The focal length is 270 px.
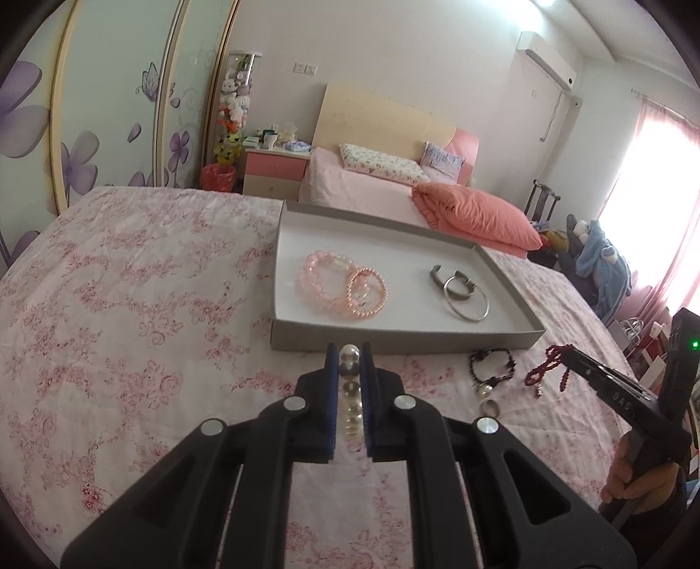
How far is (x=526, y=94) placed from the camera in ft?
5.81

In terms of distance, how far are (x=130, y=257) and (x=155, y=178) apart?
52.52 inches

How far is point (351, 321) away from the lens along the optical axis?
24.7 centimetres

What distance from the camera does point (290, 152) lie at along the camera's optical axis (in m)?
1.69

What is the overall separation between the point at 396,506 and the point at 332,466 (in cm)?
5.1

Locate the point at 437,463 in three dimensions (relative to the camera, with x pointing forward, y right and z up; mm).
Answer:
(52, 22, -43)

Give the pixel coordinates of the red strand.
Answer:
[542, 368]

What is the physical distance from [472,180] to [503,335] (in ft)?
8.40

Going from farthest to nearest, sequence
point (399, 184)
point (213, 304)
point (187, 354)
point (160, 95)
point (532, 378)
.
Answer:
point (399, 184)
point (160, 95)
point (532, 378)
point (213, 304)
point (187, 354)

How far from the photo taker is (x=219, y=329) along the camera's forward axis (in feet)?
0.65

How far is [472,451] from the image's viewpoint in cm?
6.1

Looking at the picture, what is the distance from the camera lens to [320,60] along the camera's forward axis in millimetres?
1509

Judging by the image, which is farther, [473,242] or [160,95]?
[160,95]

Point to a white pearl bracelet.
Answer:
(350,385)

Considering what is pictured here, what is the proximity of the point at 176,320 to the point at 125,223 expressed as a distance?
200mm

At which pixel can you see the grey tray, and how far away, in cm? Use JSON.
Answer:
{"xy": [394, 339], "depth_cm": 21.2}

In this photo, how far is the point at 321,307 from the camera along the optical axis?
0.25m

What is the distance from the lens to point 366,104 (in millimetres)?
1765

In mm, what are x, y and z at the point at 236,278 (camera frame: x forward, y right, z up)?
(248, -110, 8)

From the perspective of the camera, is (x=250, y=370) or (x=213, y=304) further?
(x=213, y=304)
